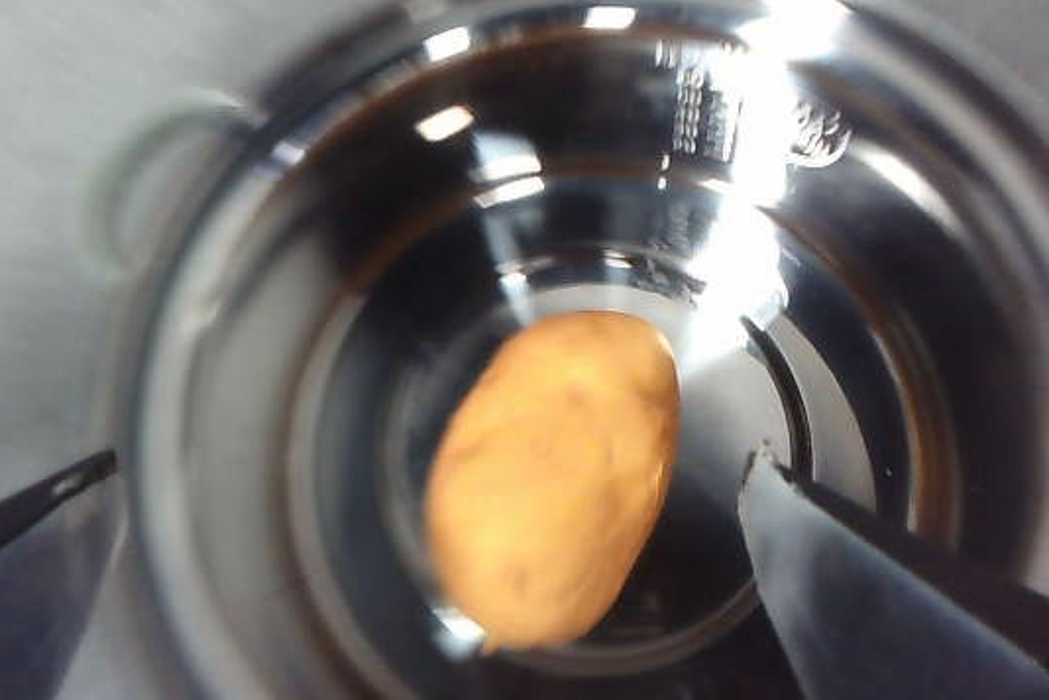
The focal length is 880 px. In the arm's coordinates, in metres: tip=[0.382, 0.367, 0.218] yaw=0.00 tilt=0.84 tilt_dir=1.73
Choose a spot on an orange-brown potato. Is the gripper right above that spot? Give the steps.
Orange-brown potato: at (552, 472)
Spot straight below the gripper: (495, 578)
Offset right in the image ≈ 0.016 m
Offset up in the image ≈ 0.023 m
Image right, in the arm's axes = (cos(yaw), sin(yaw)) = (cos(0.00), sin(0.00)) = (1.000, 0.000)
Image up, in the arm's axes = (-sin(yaw), cos(yaw)) = (0.000, 1.000)
Move = offset right × image right + offset up × image up = 0.016 × (1.000, 0.000) + 0.023 × (0.000, 1.000) = (0.016, 0.023) m
Target = tip + move = (0.382, 0.367) + (0.016, 0.023) = (0.398, 0.390) m
Length of the move = √(0.016² + 0.023²) = 0.028 m
Lined up (within 0.02 m)? 0.028 ≥ 0.02, so no
